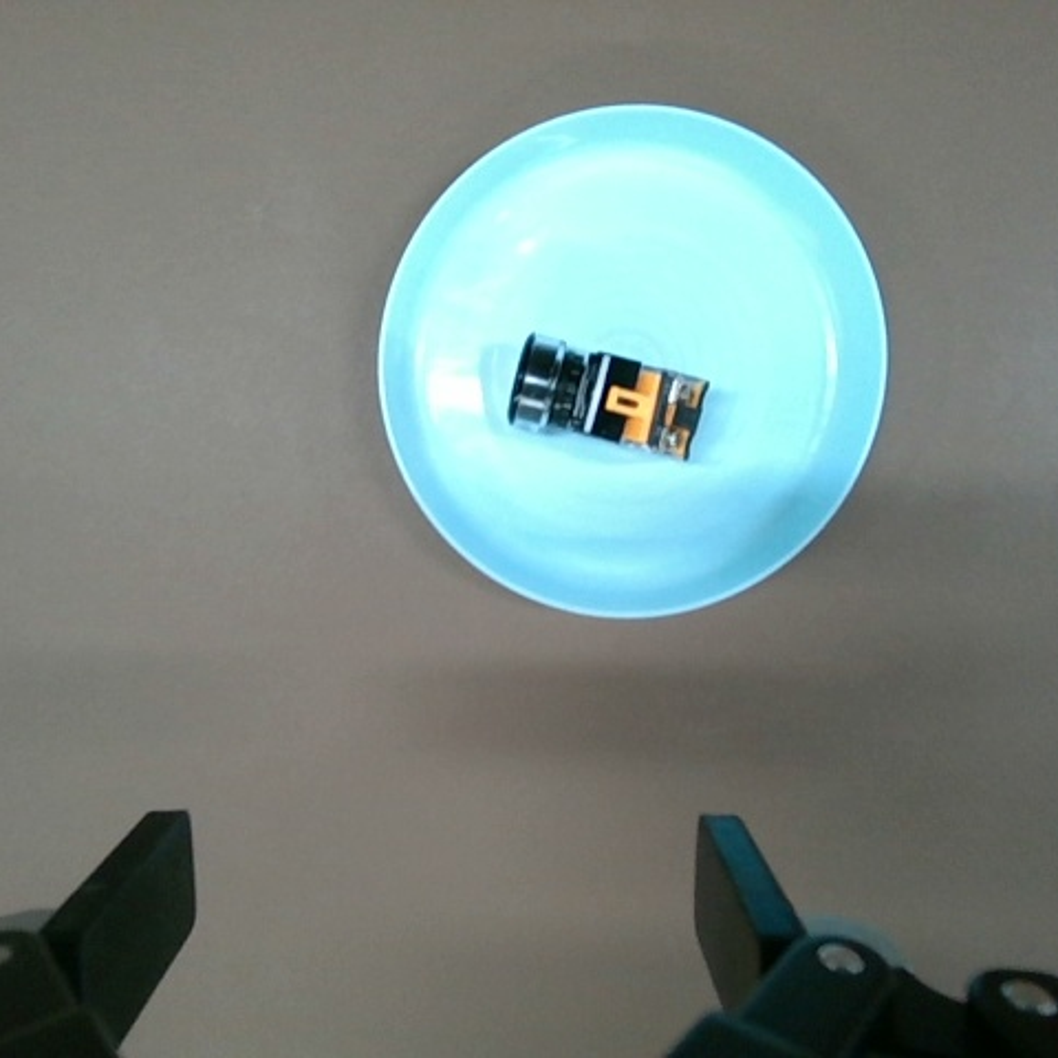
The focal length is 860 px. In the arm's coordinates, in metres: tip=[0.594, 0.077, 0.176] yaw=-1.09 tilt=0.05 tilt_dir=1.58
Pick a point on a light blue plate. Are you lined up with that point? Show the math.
Light blue plate: pixel (660, 236)
Spot straight below the gripper: (494, 662)
Offset right in the image ~ 0.067 m
Offset up in the image ~ 0.165 m
Image right, in the arm's axes = (cos(yaw), sin(yaw)) = (cos(-1.09), sin(-1.09)) = (0.462, -0.887)
Image up, in the arm's axes = (-sin(yaw), cos(yaw)) = (0.887, 0.462)
Move = offset right * image right + offset up * image up = 0.067 * (0.462, -0.887) + 0.165 * (0.887, 0.462) = (0.177, 0.017) m
Goal = tip + move = (0.594, 0.077) + (0.177, 0.017) = (0.771, 0.094) m
Distance to move = sqrt(0.177**2 + 0.017**2) = 0.178 m
Lined up (within 0.02 m)? 0.178 >= 0.02, so no
